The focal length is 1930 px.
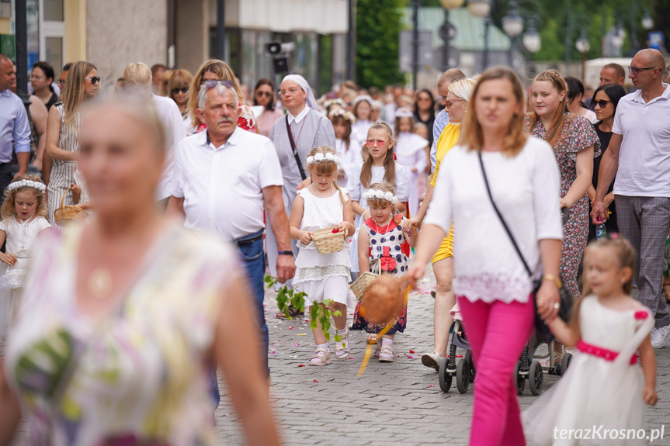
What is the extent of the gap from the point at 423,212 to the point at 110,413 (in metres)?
10.00

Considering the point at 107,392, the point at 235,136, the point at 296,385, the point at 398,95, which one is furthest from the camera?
the point at 398,95

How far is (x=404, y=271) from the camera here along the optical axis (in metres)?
16.4

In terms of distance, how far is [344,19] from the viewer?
225ft

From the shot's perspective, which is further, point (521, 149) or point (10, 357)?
point (521, 149)

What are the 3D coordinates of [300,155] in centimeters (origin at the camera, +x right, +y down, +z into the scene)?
(-34, -68, 1952)

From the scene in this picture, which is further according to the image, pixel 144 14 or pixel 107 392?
pixel 144 14

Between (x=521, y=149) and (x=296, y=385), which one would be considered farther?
(x=296, y=385)

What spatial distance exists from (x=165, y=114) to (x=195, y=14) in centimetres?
3551

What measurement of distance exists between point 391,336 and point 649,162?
260cm

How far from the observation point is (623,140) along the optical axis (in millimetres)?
16531

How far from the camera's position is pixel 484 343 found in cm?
891

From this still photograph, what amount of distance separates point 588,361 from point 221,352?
4.77 m

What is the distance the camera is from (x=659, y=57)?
1617 cm

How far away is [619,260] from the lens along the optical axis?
9.32m

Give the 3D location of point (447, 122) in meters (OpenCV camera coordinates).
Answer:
(0.99, -0.89, 16.97)

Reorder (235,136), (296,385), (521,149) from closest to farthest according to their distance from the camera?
(521,149)
(235,136)
(296,385)

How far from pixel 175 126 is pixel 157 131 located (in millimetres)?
10581

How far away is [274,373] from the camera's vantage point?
48.4 feet

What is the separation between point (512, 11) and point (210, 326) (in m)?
65.8

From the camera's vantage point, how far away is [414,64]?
51.8 metres

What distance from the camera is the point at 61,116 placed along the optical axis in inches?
663

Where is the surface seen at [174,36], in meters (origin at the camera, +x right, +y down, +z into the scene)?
(-4.25, -4.92, 51.12)
